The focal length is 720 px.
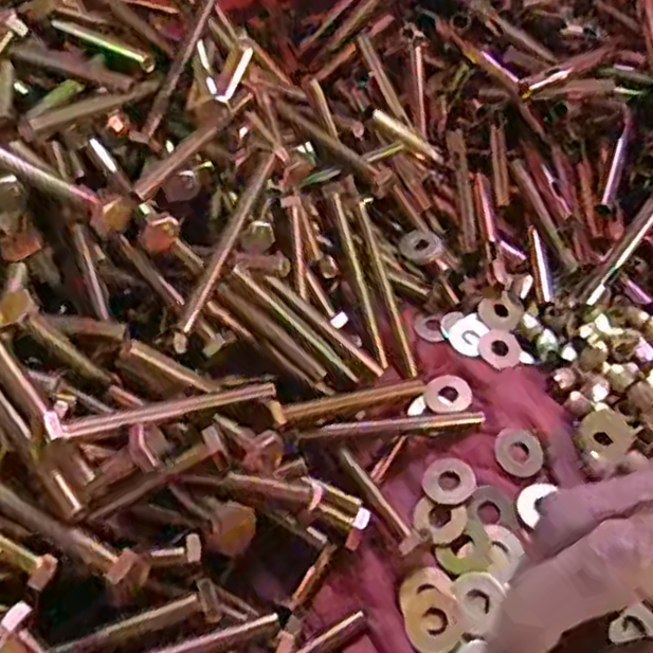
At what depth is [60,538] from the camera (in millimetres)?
270

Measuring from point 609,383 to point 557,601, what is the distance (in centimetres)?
20.9

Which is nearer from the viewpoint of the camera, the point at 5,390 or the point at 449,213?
the point at 5,390

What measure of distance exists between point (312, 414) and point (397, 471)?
1.98 inches

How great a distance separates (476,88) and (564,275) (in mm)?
135

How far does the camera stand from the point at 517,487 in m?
0.353

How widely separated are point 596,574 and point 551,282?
0.255m

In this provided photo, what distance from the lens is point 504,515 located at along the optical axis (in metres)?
0.345

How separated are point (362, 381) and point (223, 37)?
0.689ft

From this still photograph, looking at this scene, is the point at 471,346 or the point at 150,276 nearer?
the point at 150,276

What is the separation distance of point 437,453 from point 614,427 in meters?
0.091

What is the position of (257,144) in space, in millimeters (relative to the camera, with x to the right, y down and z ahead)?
(-34, -93, 358)

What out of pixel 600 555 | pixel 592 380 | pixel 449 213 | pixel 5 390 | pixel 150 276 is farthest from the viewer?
pixel 449 213

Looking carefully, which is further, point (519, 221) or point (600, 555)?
point (519, 221)

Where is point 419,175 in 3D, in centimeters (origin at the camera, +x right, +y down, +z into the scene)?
(6.0, -9.6, 44.6)

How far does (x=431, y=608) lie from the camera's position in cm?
32.1

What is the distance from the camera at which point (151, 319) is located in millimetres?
367

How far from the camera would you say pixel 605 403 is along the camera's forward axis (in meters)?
0.379

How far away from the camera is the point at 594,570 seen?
19.4 cm

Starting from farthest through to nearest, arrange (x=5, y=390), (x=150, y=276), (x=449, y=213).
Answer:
(x=449, y=213)
(x=150, y=276)
(x=5, y=390)

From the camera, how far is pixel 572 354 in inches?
15.68

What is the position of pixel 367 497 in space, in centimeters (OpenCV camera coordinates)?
(2.0, 7.5, 34.1)

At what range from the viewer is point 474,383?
388mm
